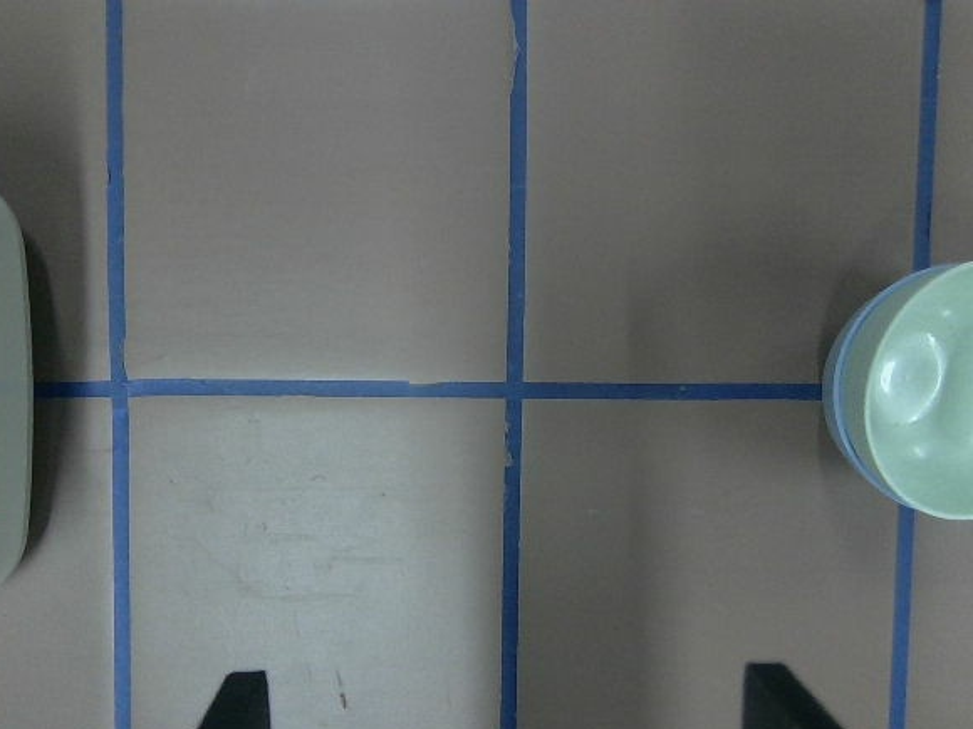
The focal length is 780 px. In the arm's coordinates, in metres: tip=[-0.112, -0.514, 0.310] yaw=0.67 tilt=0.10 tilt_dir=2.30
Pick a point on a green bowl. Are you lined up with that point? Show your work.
Green bowl: at (921, 411)
Where the gripper would land: (469, 494)
Error right in the image ≈ 0.265 m
Error up in the image ≈ 0.046 m
Image right, in the arm's axes = (cos(yaw), sin(yaw)) = (cos(0.67), sin(0.67)) = (0.784, 0.621)
Image up, in the arm's axes = (-sin(yaw), cos(yaw)) = (-0.621, 0.784)
Move = error right · image right + error up · image up = 0.265 · (0.784, 0.621) + 0.046 · (-0.621, 0.784) = (0.179, 0.201) m
New position = tip + move = (-0.112, -0.514) + (0.179, 0.201) = (0.067, -0.313) m
Distance to move = √(0.179² + 0.201²) = 0.269 m
Lined up (within 0.02 m)? 0.269 ≥ 0.02, so no
